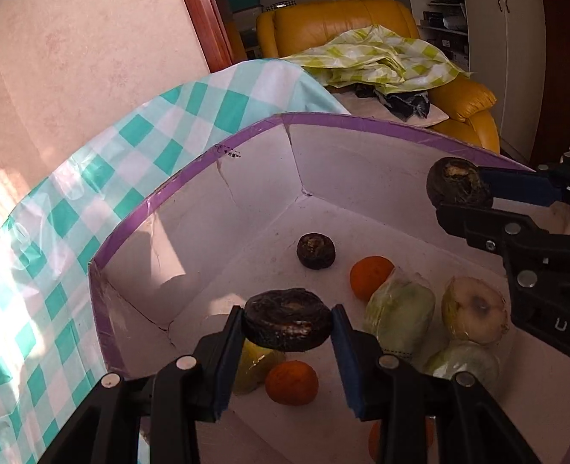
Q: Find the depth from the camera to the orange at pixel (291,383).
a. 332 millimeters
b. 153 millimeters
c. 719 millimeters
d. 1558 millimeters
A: b
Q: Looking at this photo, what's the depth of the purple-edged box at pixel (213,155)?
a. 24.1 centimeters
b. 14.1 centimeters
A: a
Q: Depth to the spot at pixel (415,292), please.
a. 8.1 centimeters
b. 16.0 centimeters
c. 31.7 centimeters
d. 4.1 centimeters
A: b
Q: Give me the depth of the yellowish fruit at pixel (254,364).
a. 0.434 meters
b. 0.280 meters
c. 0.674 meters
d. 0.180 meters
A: d
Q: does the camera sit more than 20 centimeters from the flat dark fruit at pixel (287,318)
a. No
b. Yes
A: a
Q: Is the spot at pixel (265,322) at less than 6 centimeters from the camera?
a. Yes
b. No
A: b
